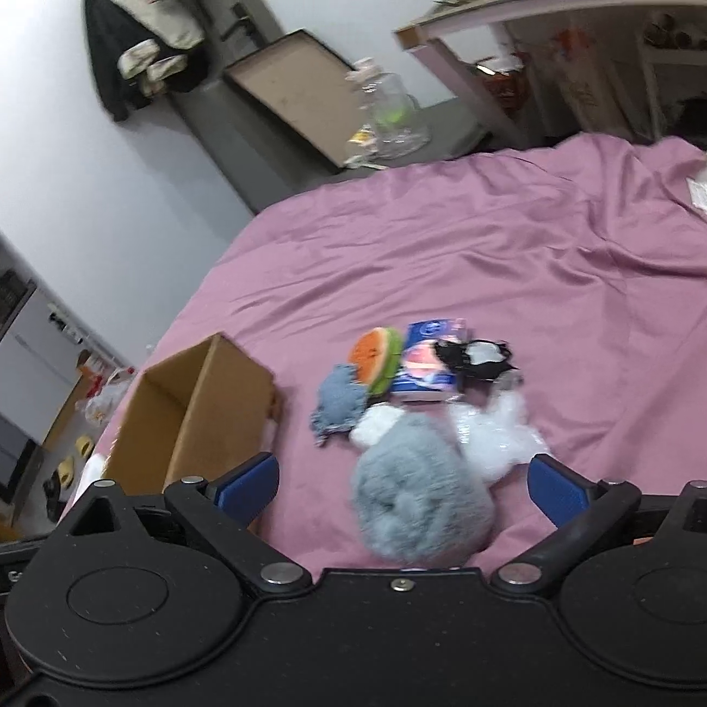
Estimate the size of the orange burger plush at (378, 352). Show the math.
True size: about 5.5 cm
Edges: (362, 383), (392, 327)
Apparent size = sqrt((392 - 362)^2 + (383 - 327)^2) = 64 px
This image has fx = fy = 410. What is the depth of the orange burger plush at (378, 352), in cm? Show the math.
Depth = focal length * true size / apparent size = 410 * 5.5 / 64 = 35.2 cm
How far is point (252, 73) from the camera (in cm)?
76.6
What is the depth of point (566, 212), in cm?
37.8
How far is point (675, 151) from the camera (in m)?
0.34
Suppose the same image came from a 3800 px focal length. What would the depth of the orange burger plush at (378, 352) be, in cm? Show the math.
Depth = focal length * true size / apparent size = 3800 * 5.5 / 64 = 326.6 cm
